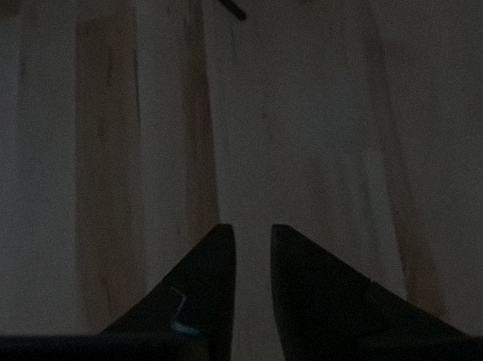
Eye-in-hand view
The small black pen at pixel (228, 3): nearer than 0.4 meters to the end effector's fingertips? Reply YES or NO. YES.
